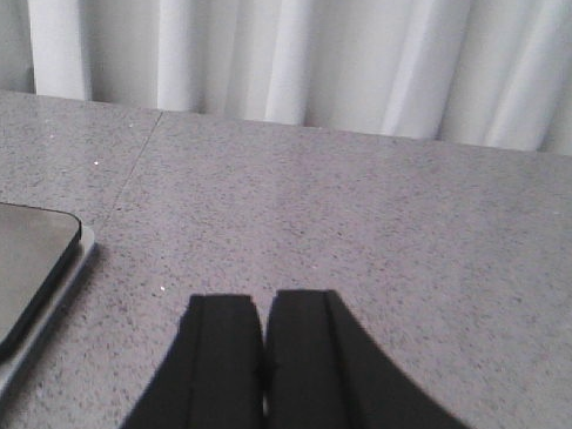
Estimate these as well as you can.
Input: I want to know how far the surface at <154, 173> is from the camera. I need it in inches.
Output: 21.7 inches
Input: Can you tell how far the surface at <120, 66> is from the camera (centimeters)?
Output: 67.4 centimeters
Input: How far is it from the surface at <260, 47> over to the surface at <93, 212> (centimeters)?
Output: 28.3 centimeters
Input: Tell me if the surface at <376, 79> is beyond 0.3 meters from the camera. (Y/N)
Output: Y
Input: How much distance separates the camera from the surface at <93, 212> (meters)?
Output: 0.487 meters
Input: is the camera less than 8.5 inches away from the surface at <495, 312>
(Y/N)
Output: N
